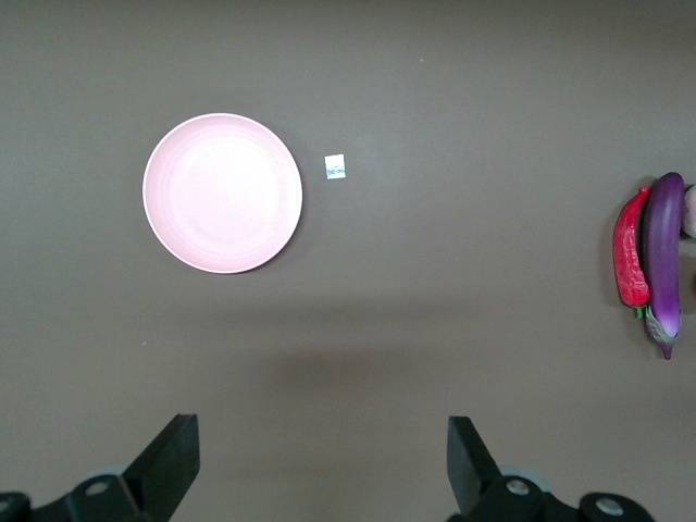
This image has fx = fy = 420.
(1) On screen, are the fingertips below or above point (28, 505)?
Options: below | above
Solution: above
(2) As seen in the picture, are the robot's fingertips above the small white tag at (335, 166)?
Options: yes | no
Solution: no
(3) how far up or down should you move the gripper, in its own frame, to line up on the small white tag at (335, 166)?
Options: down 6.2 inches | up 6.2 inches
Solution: up 6.2 inches
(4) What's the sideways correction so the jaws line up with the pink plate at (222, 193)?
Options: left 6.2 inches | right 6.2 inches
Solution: left 6.2 inches
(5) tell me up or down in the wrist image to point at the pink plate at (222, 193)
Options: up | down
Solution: up
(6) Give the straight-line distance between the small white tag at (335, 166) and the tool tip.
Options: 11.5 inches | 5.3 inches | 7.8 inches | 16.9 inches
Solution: 16.9 inches
